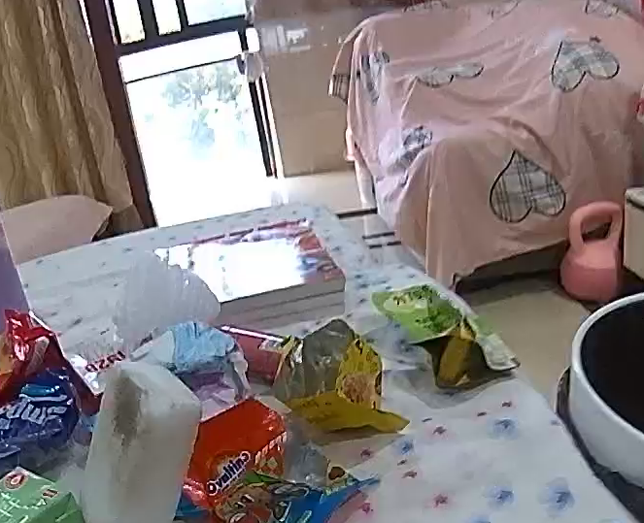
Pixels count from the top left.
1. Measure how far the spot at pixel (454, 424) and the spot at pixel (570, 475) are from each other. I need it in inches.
2.8in.
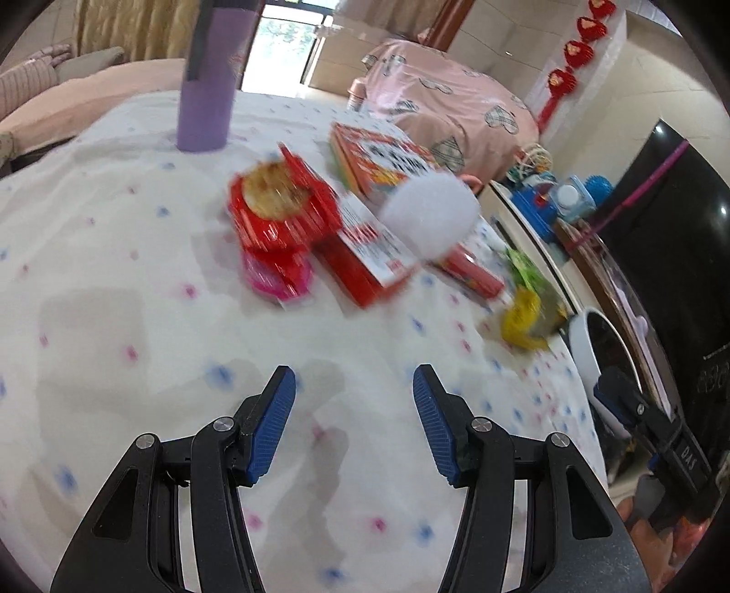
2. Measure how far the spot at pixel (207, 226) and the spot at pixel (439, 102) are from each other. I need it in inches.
59.4in.
